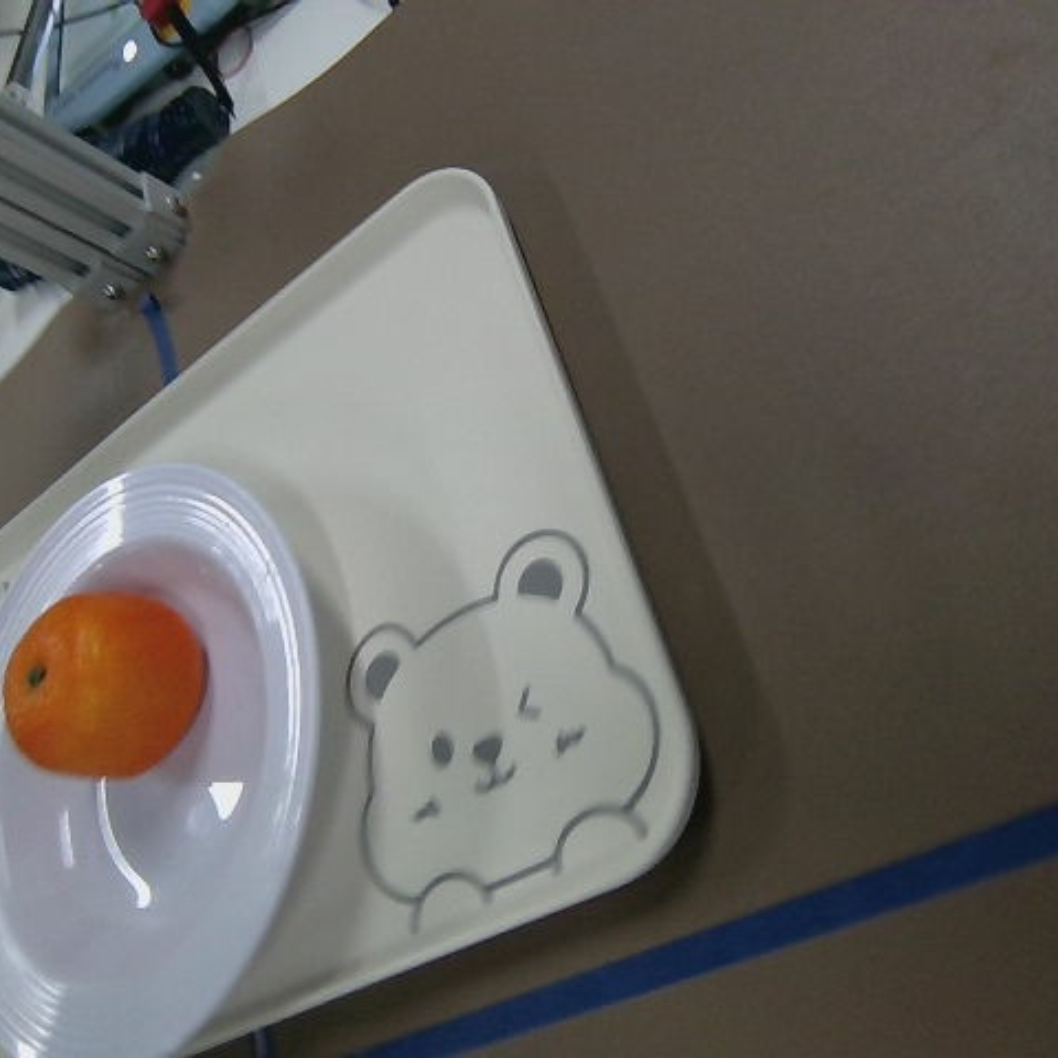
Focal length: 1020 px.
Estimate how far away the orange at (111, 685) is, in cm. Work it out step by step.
Physical size ≈ 7.2 cm
Endpoints: (5, 672), (201, 696)
Size in the image = √((201 - 5)² + (696 - 672)²) = 197 px
Depth = focal length · physical size / size in the image = 1020 · 7.2 / 197 = 37.3 cm
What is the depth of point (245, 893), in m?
0.350
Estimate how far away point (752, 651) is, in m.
0.279
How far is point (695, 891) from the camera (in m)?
0.272
